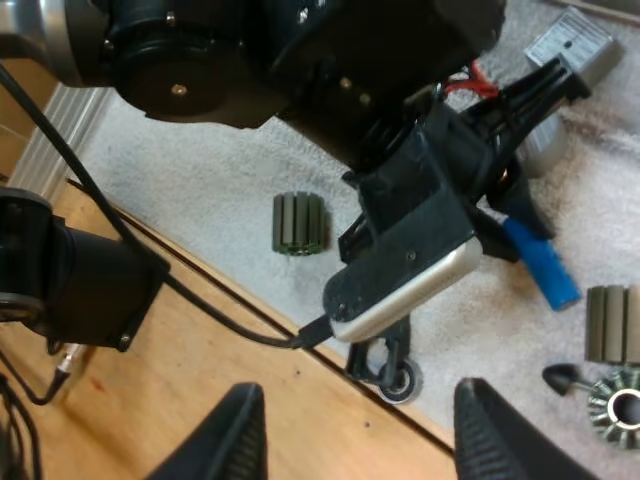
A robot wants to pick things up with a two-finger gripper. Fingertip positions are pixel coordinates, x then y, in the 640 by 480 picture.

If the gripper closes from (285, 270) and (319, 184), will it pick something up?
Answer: Yes

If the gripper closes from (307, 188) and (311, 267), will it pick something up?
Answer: Yes

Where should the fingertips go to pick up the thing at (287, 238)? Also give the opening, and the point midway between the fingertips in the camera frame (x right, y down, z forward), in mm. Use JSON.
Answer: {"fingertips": [[280, 262], [330, 192]], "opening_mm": 68, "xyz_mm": [-18, -17, 480]}

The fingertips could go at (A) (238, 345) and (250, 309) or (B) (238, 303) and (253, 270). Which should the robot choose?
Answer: A

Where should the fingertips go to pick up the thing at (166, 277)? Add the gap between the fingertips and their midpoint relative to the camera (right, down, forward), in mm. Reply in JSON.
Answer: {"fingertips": [[239, 345], [253, 314]], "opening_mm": 28, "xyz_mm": [-65, 64, 489]}

